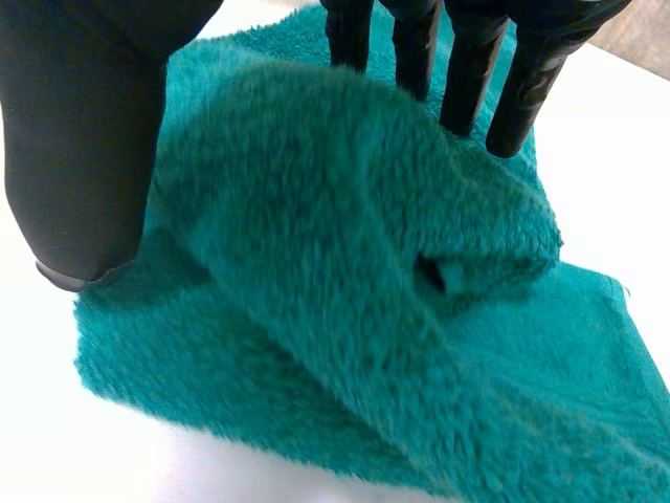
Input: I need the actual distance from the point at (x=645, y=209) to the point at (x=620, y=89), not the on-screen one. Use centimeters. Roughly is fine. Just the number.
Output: 28
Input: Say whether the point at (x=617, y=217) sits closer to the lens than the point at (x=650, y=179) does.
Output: yes
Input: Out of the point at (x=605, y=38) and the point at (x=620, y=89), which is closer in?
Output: point at (x=620, y=89)
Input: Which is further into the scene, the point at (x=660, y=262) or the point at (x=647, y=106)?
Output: point at (x=647, y=106)
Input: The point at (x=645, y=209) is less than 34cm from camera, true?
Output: yes
